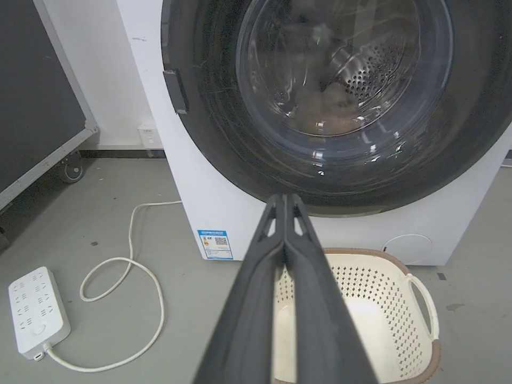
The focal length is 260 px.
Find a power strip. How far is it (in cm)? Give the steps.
Pixel: (40, 318)
Edge pixels: (13, 322), (63, 306)
Size in pixels = sqrt((63 - 13)^2 + (322 - 306)^2) = 52 px
Real size: about 11.3 cm
Depth = focal length * real size / size in pixels = 260 * 11.3 / 52 = 56.5 cm
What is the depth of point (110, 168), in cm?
111.5
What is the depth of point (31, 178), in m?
0.807
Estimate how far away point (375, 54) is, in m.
0.384
